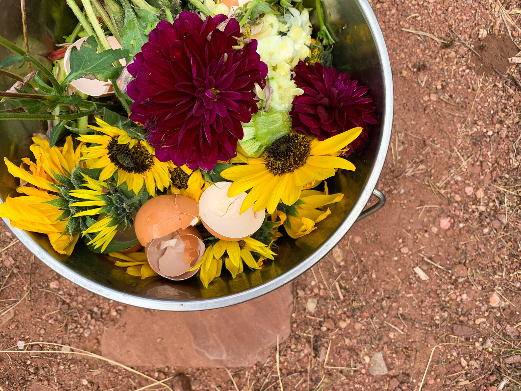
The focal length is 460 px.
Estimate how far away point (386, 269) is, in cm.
52.6
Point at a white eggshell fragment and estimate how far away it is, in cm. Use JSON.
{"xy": [228, 213], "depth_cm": 32.4}
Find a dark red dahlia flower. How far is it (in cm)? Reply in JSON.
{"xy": [194, 89], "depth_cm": 26.9}
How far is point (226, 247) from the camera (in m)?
0.347
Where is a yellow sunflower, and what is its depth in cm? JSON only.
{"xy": [287, 169], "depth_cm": 31.6}
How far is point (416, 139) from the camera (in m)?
0.527
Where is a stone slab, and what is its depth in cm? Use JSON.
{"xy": [201, 334], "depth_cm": 50.9}
